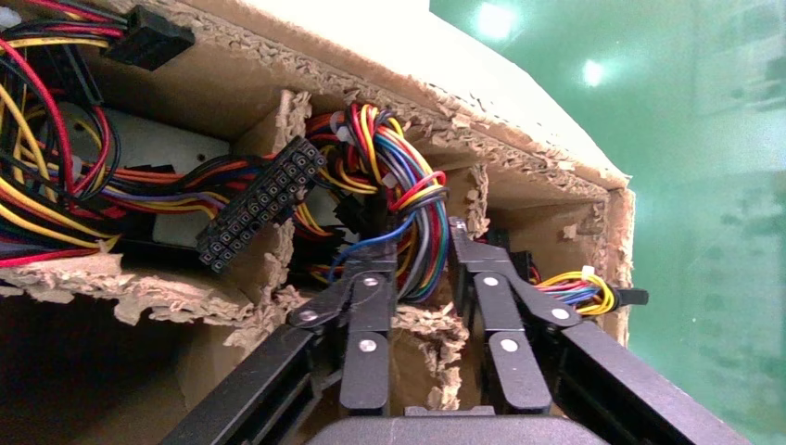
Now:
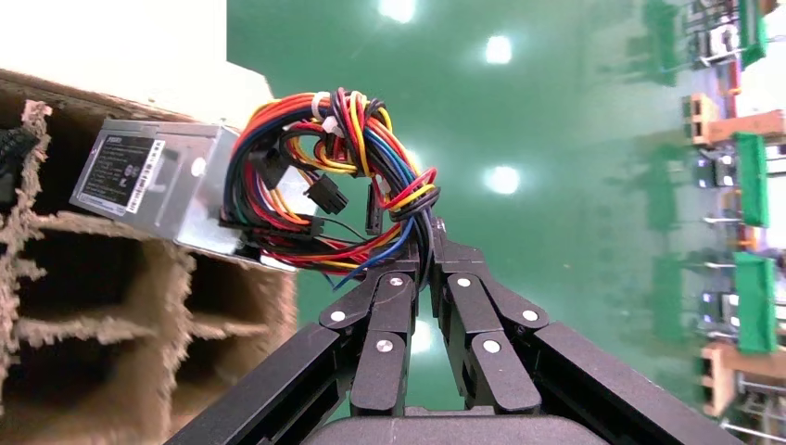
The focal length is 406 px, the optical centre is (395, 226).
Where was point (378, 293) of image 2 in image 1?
on the gripper
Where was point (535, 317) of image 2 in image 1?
on the gripper
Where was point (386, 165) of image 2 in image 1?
moved
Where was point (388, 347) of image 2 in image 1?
on the gripper
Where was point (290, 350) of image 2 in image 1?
on the gripper
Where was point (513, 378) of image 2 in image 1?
on the gripper
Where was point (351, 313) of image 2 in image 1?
on the gripper
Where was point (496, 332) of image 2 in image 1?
on the gripper
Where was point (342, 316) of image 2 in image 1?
on the gripper
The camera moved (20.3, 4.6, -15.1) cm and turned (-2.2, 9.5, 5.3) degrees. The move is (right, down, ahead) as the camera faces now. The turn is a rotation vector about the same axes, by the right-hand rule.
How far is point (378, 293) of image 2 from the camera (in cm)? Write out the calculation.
Match in image 1: it moves with the camera, so can't triangulate
Depth ≈ 11.3 cm
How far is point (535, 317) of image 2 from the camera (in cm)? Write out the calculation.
Match in image 1: it moves with the camera, so can't triangulate
Depth ≈ 10.1 cm
